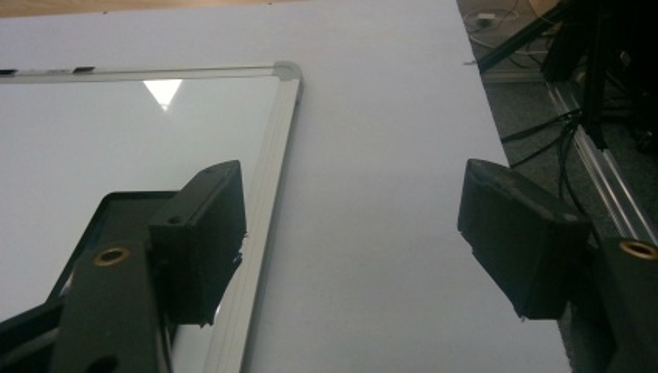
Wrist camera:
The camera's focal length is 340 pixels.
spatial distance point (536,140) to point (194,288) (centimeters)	126.2
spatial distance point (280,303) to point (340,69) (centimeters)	20.3
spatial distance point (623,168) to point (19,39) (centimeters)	136.8
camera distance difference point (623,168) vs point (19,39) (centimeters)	61.7
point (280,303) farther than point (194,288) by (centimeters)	10.1
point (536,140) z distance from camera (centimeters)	110.2
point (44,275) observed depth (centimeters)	19.1
